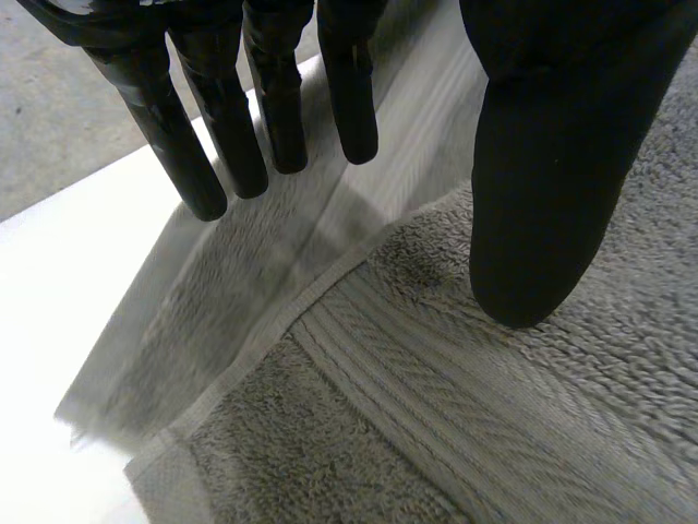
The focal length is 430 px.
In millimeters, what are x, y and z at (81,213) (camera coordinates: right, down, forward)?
(-312, -61, 493)

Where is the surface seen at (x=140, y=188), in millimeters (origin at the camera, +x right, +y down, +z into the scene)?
(-246, -91, 499)

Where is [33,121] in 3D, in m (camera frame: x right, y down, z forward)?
(-0.390, -0.177, 0.522)

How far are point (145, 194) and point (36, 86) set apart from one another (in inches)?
7.91

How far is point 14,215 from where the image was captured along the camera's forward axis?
0.542 m

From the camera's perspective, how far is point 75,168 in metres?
0.562

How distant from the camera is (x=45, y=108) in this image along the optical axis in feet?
1.717

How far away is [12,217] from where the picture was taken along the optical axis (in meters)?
0.538

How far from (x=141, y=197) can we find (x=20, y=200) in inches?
7.64

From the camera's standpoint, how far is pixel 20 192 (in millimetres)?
539

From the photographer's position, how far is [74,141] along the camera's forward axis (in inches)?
21.70

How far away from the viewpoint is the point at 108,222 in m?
0.460

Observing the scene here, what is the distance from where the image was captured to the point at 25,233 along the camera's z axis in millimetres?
495

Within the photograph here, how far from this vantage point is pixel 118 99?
0.561 m
